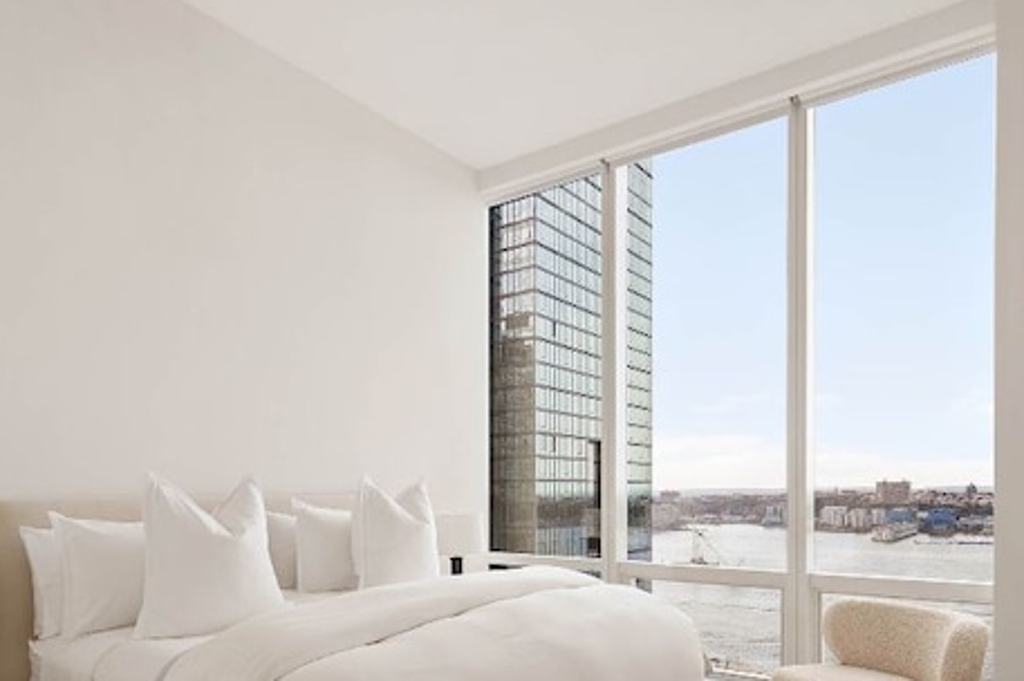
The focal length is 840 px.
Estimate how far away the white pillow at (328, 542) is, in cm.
347.5
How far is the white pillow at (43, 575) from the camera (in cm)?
270.1
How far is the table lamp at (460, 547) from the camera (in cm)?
428.1
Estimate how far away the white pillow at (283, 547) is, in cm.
352.0
